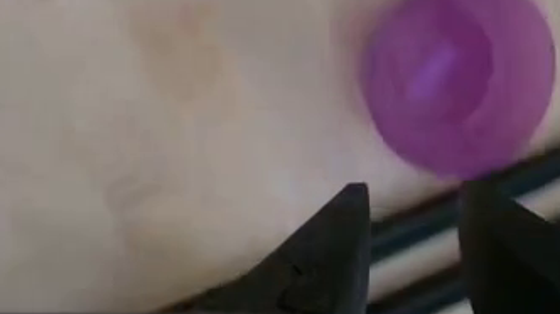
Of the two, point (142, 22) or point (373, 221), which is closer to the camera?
point (142, 22)

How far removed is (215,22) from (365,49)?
0.088 metres

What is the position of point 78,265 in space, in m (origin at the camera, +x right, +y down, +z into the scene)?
(-0.111, 0.060, 0.331)

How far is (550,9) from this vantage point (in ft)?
1.088

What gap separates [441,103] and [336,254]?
0.284m

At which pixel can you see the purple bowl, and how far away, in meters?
(459, 92), 0.337 meters

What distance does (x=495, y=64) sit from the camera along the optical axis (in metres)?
0.335

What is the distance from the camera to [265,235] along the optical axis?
345mm

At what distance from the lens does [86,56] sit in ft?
0.978

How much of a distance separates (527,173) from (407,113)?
3.88 inches

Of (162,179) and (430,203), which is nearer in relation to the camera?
(162,179)

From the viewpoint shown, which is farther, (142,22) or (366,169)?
(366,169)

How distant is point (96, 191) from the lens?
1.051 feet

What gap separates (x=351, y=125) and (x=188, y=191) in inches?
4.08

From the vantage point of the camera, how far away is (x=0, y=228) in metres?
0.318

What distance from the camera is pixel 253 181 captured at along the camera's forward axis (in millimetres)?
333

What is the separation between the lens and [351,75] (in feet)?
1.059

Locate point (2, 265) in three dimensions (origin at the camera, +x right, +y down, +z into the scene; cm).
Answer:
(-14.8, 5.8, 32.5)
